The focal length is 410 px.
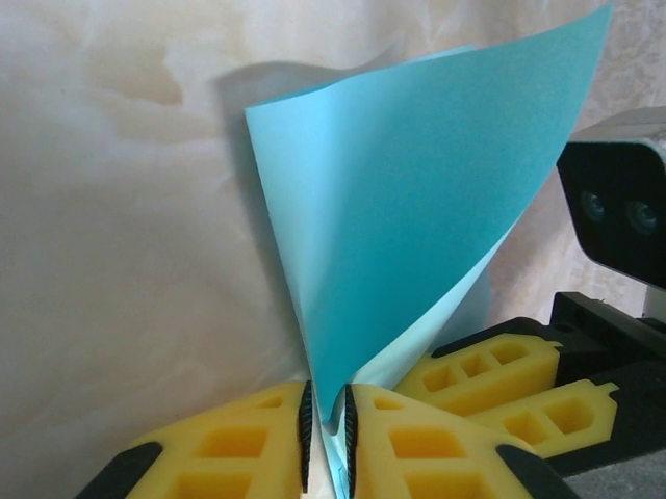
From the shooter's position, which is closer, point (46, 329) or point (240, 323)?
point (46, 329)

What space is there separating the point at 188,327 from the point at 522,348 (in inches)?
4.03

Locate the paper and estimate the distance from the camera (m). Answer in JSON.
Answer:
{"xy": [416, 208], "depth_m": 0.099}

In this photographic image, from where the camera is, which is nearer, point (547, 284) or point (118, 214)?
point (118, 214)

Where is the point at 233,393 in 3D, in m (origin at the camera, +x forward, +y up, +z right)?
(0.090, -0.031, -0.020)

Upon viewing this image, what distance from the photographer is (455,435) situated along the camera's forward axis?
0.068m

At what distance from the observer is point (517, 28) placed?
15.0 cm

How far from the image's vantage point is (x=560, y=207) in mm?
219

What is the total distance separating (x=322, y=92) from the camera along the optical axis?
0.294 feet

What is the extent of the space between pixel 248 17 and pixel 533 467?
89 mm

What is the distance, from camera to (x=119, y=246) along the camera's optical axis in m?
0.068

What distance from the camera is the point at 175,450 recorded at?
0.203 ft

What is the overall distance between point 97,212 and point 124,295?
0.049 feet

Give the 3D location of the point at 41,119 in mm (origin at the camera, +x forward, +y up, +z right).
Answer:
(58, 19, -41)

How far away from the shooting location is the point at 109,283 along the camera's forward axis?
0.068m

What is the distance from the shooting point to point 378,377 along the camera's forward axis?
0.373 feet

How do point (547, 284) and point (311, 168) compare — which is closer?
point (311, 168)
